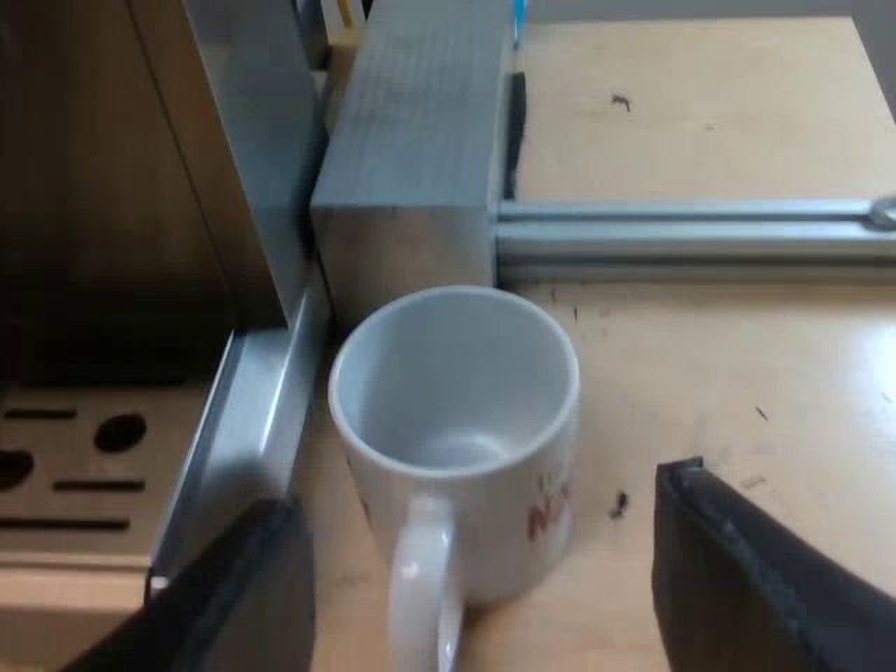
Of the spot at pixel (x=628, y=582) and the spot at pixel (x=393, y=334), the spot at pixel (x=628, y=582) is lower.
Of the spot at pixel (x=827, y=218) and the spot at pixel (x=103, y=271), the spot at pixel (x=827, y=218) is lower.
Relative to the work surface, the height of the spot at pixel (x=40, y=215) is 4.4 inches.
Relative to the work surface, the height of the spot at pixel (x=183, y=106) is 6.0 inches.
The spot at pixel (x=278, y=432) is 1.8 inches above the work surface.
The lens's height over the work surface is 12.2 inches.
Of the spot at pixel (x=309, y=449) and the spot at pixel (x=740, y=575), the spot at pixel (x=309, y=449) is lower.
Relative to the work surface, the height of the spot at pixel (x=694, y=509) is 8.5 inches.
